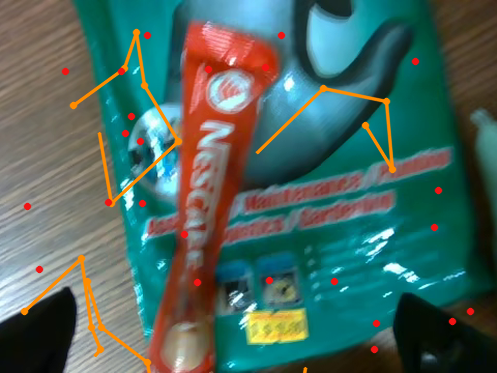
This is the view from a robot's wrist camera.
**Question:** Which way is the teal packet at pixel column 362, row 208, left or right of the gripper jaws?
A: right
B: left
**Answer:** A

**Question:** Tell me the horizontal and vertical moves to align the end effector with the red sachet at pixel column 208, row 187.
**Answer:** left 1.0 cm, up 2.0 cm

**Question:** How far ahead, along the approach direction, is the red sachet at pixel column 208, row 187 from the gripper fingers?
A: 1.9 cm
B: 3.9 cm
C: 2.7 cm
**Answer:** B

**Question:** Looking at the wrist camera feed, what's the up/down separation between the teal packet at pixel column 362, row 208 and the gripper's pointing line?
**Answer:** up 0.8 cm

